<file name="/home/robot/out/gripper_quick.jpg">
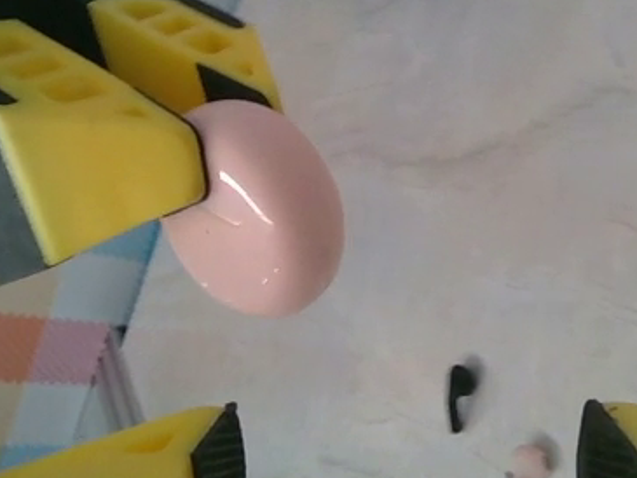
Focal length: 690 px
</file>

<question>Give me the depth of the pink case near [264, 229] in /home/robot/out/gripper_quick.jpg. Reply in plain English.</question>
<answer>Looks like 137 millimeters.</answer>
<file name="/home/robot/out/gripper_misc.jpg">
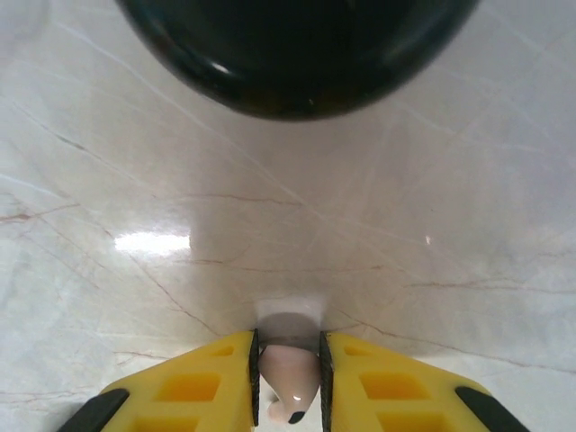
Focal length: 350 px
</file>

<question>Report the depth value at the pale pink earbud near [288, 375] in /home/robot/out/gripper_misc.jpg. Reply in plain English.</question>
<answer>I'd say 85 millimeters.</answer>
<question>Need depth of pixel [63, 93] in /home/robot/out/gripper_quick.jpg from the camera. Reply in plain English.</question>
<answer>I'd estimate 143 millimeters.</answer>
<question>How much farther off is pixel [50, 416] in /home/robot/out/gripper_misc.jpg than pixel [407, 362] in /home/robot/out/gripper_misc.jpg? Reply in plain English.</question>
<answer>44 millimeters behind.</answer>
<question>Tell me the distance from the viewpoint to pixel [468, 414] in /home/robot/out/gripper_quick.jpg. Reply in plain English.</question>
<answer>It's 335 millimeters away.</answer>
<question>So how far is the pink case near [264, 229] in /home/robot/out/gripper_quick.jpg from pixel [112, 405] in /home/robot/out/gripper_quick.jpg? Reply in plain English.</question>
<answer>Just about 732 millimeters.</answer>
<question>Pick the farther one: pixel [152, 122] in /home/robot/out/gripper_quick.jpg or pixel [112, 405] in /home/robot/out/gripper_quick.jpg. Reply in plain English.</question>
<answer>I'd go with pixel [112, 405] in /home/robot/out/gripper_quick.jpg.</answer>
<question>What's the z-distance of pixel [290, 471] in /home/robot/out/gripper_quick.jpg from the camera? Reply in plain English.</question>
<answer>Depth: 467 millimeters.</answer>
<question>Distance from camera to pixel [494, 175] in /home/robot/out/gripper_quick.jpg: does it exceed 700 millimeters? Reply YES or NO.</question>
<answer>NO</answer>
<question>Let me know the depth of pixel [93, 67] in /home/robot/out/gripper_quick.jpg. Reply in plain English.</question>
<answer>I'd estimate 150 millimeters.</answer>
